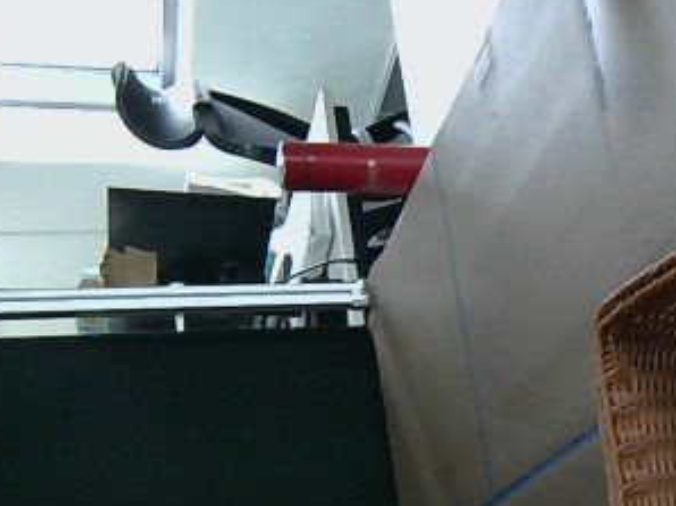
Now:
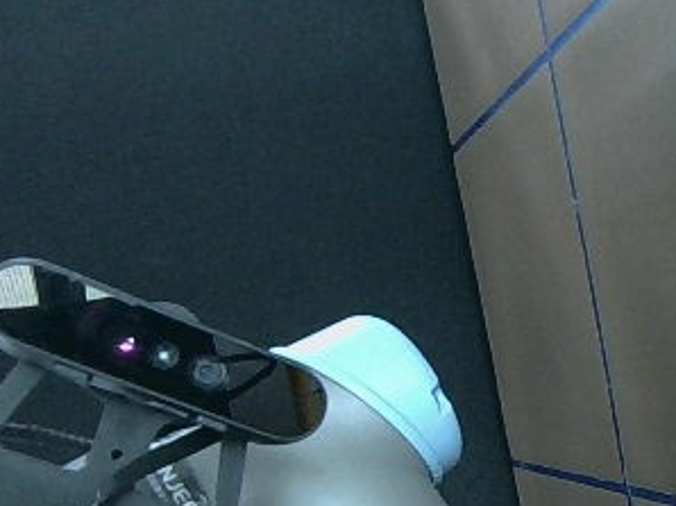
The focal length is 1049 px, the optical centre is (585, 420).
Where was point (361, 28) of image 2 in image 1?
[332, 456]
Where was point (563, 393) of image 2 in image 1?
out of view
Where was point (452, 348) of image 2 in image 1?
out of view
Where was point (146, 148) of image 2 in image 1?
out of view
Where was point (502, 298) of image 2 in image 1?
out of view
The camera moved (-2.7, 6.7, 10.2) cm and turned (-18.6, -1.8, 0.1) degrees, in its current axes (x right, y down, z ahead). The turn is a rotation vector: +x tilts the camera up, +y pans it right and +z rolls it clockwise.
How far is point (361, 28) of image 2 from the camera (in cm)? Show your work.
In image 1: (332, 456)
Lens distortion: small
Corrected for the turn = (332, 456) rotated by (18.6, 1.8, -0.1) degrees = (357, 108)
Disparity in y = 108 - 28 = 80 px
Pixels from centre = 108 - 420 = -312 px
Depth = (focal length * move down - pixels from centre * move ahead) / disparity = (1049 * 6.7 - (-312) * 10.2) / 80 = (7028.3 - (-3182.4)) / 80 = 10210.7 / 80 = 127.6 cm
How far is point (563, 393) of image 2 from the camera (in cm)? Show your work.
In image 1: out of view, so can't triangulate
Estimated depth ≈ 109.5 cm
